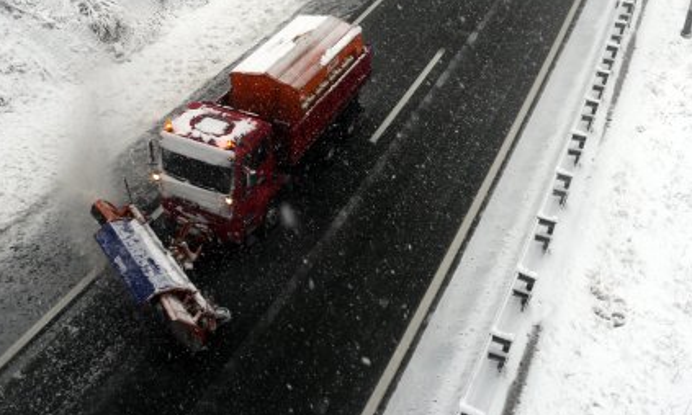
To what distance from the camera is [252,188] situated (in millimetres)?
11425

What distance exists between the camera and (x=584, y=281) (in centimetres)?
1161

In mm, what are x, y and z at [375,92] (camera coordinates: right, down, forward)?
(677, -2768, 15498)

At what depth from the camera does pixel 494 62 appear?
1641cm

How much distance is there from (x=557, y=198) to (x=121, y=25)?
36.7 feet

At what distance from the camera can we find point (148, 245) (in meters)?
10.4

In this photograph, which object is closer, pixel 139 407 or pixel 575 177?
pixel 139 407

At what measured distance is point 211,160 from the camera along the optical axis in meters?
10.8

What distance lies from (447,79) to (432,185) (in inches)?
150

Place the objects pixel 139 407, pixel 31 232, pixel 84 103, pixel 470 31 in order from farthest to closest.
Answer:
pixel 470 31 → pixel 84 103 → pixel 31 232 → pixel 139 407

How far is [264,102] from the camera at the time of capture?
12161 millimetres

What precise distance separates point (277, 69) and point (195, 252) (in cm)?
359

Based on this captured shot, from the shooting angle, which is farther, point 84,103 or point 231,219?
point 84,103

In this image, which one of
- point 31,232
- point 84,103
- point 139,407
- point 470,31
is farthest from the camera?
point 470,31

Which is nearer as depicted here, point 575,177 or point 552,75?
point 575,177

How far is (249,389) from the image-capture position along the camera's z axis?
9.87 metres

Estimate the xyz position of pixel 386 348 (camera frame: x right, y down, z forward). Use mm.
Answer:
(595, 2033, 10520)

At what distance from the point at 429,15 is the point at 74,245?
11155 mm

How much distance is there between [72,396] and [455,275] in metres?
6.13

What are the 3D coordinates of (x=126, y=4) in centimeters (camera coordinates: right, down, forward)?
(-579, -538, 1680)

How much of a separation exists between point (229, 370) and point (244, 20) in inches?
421

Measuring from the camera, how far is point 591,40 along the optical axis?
17407mm

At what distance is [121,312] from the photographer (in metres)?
10.8
